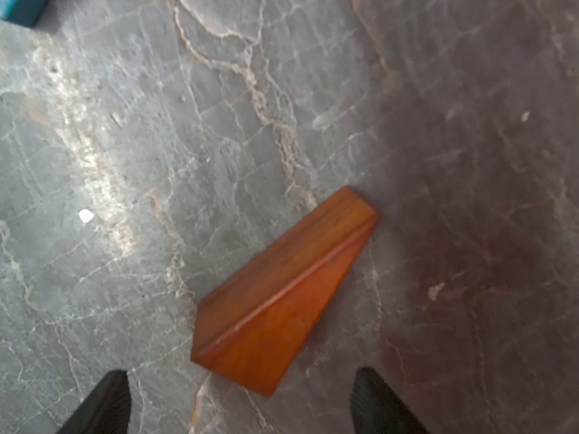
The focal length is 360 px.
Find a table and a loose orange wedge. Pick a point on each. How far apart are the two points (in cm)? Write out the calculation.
Table: at (510, 95), depth: about 11.7 cm
Loose orange wedge: at (284, 298), depth: about 9.8 cm
Gap across the image: about 9.3 cm
Depth gap = 11.7 - 9.8 = 1.9 cm
Distance = sqrt(gap across the image^2 + depth gap^2) = sqrt(9.3^2 + 1.9^2) = 9.5 cm
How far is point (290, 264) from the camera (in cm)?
10.4
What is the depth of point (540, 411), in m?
0.144
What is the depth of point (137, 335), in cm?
13.4
